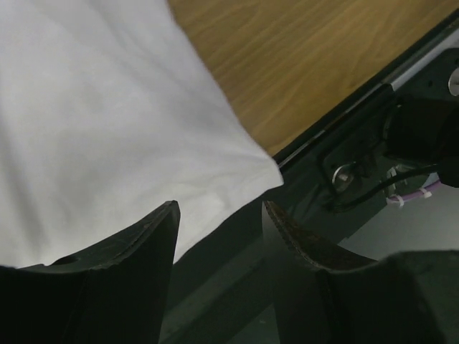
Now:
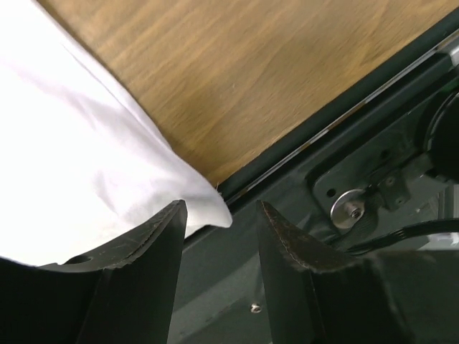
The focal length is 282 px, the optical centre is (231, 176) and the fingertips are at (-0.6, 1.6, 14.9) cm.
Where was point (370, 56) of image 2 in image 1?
[351, 84]
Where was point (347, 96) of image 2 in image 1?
[336, 109]
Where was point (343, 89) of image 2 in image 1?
[335, 105]
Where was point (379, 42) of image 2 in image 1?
[356, 76]
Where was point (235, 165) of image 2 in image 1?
[273, 150]
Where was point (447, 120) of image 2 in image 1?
[395, 120]
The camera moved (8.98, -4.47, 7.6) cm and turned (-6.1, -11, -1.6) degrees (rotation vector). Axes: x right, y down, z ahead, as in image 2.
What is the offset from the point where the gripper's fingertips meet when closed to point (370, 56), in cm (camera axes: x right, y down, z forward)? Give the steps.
In image 1: (351, 84)
Lens distortion: small
Without the rotation = (351, 84) rotated by (6.1, 11, 1.6) degrees = (433, 41)
Disparity in x = 433 − 370 = 63 px
Pixels from centre = 433 − 231 = 202 px
Depth = (focal length × move right − pixels from centre × move ahead) ÷ disparity = (282 × 8.98 − 202 × 7.6) ÷ 63 = (2532.36 − 1535.2) ÷ 63 = 997.16 ÷ 63 = 15.8 cm
Right of the camera = (x − centre x) × depth ÷ focal length = (370 − 231) × 15.8 ÷ 282 = 7.8 cm
Down from the camera = (y − centre y) × depth ÷ focal length = (56 − 176) × 15.8 ÷ 282 = -6.7 cm
Offset = (right, down, depth) − fingertips = (7.8, -6.7, 15.8) − (-0.6, 1.6, 14.9) = (8.4, -8.3, 0.9) cm
Would closing now pinch that exact spot? no
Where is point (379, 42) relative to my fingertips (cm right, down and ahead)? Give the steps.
In image 1: (356, 76)
Lens distortion: small
Without the rotation = (356, 76) rotated by (6.1, 11, 1.6) degrees = (440, 31)
Disparity in x = 440 − 379 = 61 px
Pixels from centre = 440 − 231 = 209 px
Depth = (focal length × move right − pixels from centre × move ahead) ÷ disparity = (282 × 8.98 − 209 × 7.6) ÷ 61 = (2532.36 − 1588.4) ÷ 61 = 943.96 ÷ 61 = 15.5 cm
Right of the camera = (x − centre x) × depth ÷ focal length = (379 − 231) × 15.5 ÷ 282 = 8.1 cm
Down from the camera = (y − centre y) × depth ÷ focal length = (42 − 176) × 15.5 ÷ 282 = -7.4 cm
Offset = (right, down, depth) − fingertips = (8.1, -7.4, 15.5) − (-0.6, 1.6, 14.9) = (8.7, -9.0, 0.6) cm
Would closing now pinch that exact spot? no
